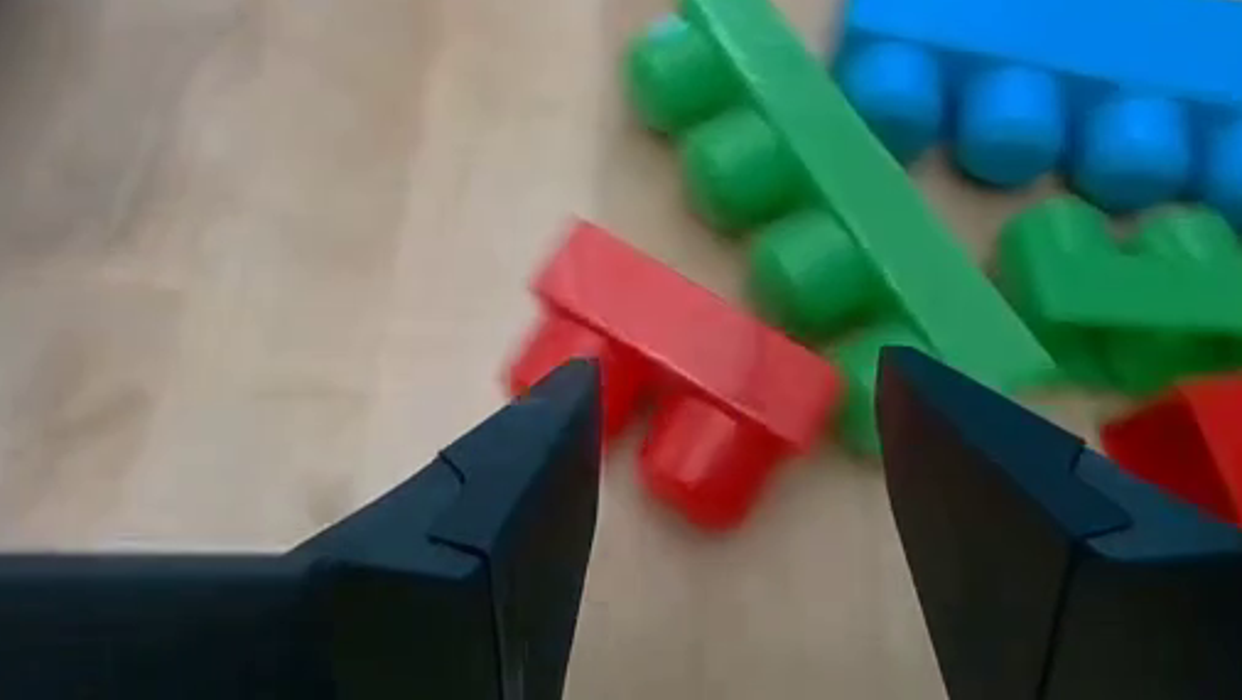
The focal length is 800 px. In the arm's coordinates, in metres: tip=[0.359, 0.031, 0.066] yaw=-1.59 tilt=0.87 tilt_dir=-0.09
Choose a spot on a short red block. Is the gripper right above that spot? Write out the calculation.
Short red block: pixel (686, 369)
Spot straight below the gripper: (691, 486)
Error right in the picture ≈ -0.001 m
Error up in the picture ≈ 0.019 m
Picture right, in the arm's axes = (cos(yaw), sin(yaw)) = (cos(-1.59), sin(-1.59)) = (-0.019, -1.000)
Picture up, in the arm's axes = (-sin(yaw), cos(yaw)) = (1.000, -0.019)
Move = error right * picture right + error up * picture up = -0.001 * (-0.019, -1.000) + 0.019 * (1.000, -0.019) = (0.019, 0.001) m
Goal = tip + move = (0.359, 0.031) + (0.019, 0.001) = (0.378, 0.032) m
Length of the move = sqrt(0.019^2 + 0.001^2) = 0.019 m
Lined up (within 0.02 m)? 0.019 < 0.02, so yes
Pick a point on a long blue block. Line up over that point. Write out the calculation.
Long blue block: pixel (1091, 50)
Spot straight below the gripper: (691, 486)
Error right in the picture ≈ 0.103 m
Error up in the picture ≈ 0.108 m
Picture right, in the arm's axes = (cos(yaw), sin(yaw)) = (cos(-1.59), sin(-1.59)) = (-0.019, -1.000)
Picture up, in the arm's axes = (-sin(yaw), cos(yaw)) = (1.000, -0.019)
Move = error right * picture right + error up * picture up = 0.103 * (-0.019, -1.000) + 0.108 * (1.000, -0.019) = (0.106, -0.105) m
Goal = tip + move = (0.359, 0.031) + (0.106, -0.105) = (0.465, -0.074) m
Length of the move = sqrt(0.106^2 + (-0.105)^2) = 0.149 m
Lined up to begin with (within 0.02 m)? 0.149 >= 0.02, so no
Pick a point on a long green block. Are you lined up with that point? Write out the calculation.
Long green block: pixel (830, 207)
Spot straight below the gripper: (691, 486)
Error right in the picture ≈ 0.031 m
Error up in the picture ≈ 0.058 m
Picture right, in the arm's axes = (cos(yaw), sin(yaw)) = (cos(-1.59), sin(-1.59)) = (-0.019, -1.000)
Picture up, in the arm's axes = (-sin(yaw), cos(yaw)) = (1.000, -0.019)
Move = error right * picture right + error up * picture up = 0.031 * (-0.019, -1.000) + 0.058 * (1.000, -0.019) = (0.057, -0.032) m
Goal = tip + move = (0.359, 0.031) + (0.057, -0.032) = (0.416, -0.001) m
Length of the move = sqrt(0.057^2 + (-0.032)^2) = 0.065 m
Lined up (within 0.02 m)? 0.065 >= 0.02, so no
